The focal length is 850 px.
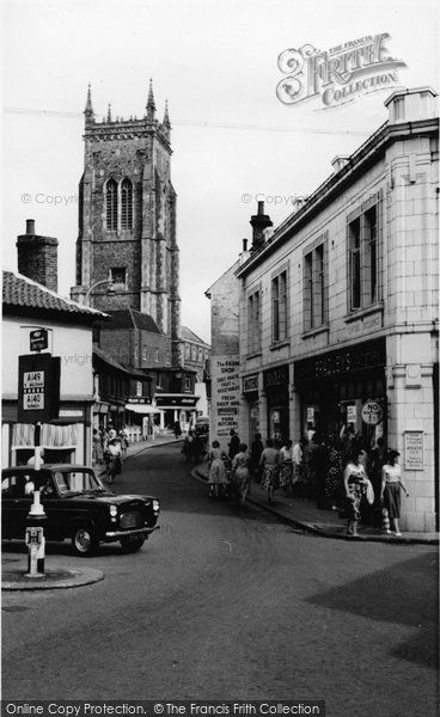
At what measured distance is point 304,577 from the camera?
11.8 meters

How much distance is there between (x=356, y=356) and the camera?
67.5 feet

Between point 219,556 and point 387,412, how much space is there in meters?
5.91

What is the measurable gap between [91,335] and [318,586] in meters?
20.2

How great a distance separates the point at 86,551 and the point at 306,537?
15.0 feet

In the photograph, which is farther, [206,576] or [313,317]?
[313,317]

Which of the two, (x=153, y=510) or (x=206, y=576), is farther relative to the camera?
(x=153, y=510)

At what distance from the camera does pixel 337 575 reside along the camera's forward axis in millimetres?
12094

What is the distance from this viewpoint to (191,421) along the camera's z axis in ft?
209

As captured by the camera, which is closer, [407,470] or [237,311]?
[407,470]

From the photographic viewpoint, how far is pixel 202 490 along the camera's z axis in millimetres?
27266

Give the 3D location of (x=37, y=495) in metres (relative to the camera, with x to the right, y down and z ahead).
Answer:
(-2.58, 1.94, 12.02)

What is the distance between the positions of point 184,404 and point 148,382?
3612 mm

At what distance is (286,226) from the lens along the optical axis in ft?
88.4

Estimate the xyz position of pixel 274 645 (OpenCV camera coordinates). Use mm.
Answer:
(507, 2679, 7918)

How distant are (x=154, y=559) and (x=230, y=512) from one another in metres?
7.52

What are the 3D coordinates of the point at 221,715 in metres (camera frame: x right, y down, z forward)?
(0.01, 2.53, 6.02)

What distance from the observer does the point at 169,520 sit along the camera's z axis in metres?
19.3

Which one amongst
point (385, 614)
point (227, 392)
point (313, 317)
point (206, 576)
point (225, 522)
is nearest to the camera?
point (385, 614)

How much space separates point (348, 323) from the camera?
21281 mm

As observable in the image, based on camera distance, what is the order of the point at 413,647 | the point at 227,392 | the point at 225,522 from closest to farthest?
1. the point at 413,647
2. the point at 225,522
3. the point at 227,392

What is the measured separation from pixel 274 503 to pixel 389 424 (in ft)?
18.5

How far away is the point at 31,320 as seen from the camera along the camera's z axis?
28.5m
